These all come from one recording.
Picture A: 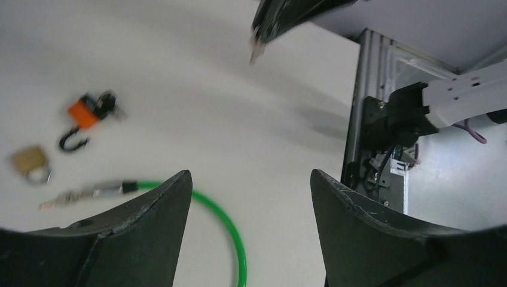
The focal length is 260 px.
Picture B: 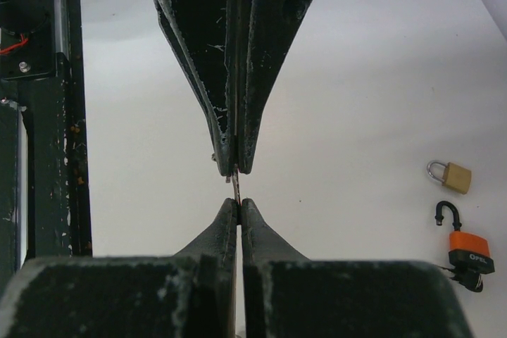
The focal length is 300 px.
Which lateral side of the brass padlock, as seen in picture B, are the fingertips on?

left

